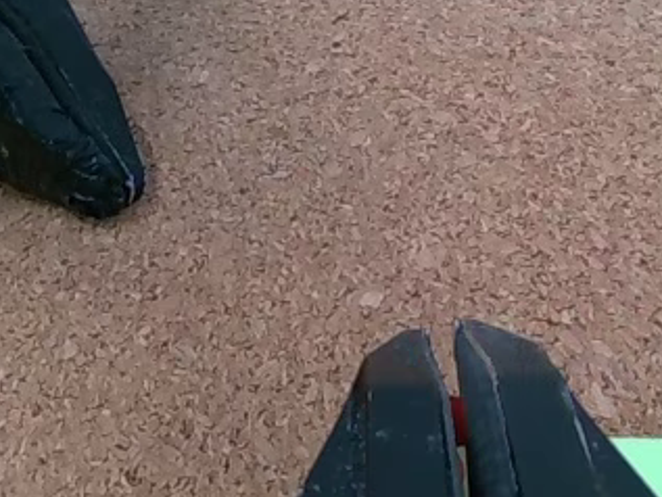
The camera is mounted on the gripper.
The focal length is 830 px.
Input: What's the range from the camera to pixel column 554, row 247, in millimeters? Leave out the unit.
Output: 128
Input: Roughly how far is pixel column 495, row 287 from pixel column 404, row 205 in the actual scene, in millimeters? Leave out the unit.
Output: 23
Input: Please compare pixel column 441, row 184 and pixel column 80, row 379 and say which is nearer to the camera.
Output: pixel column 80, row 379
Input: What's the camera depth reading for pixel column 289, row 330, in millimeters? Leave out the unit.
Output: 121
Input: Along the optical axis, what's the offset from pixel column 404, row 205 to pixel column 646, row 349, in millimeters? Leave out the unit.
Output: -23
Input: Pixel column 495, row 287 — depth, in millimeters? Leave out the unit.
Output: 123
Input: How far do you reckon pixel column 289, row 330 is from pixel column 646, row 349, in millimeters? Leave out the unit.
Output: 51
